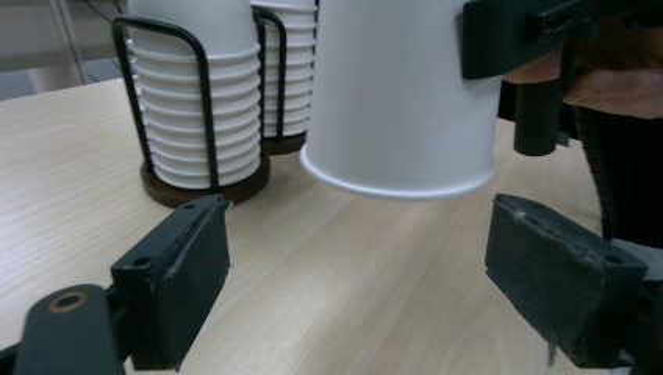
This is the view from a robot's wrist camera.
| depth at the spot at pixel (27, 57) | 132.2cm |
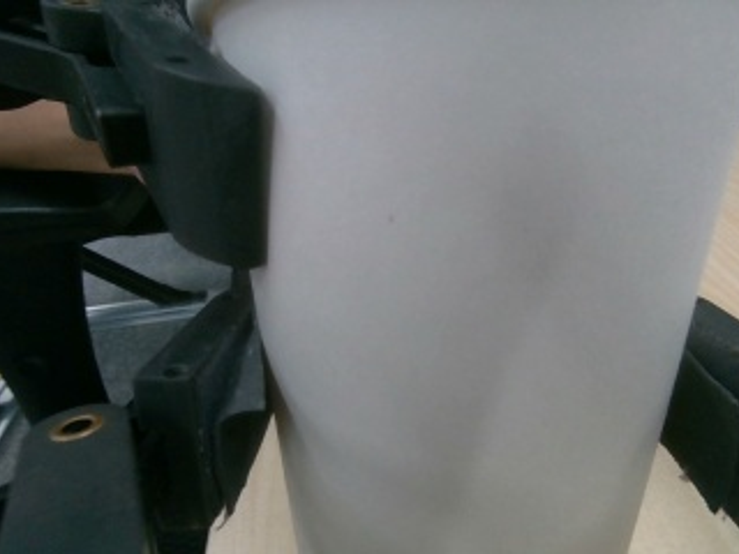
| depth at the spot at pixel (645, 375) | 6.4cm |
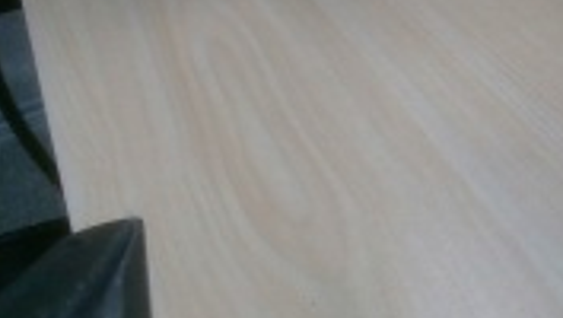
| depth at the spot at pixel (421, 23) | 25.5cm |
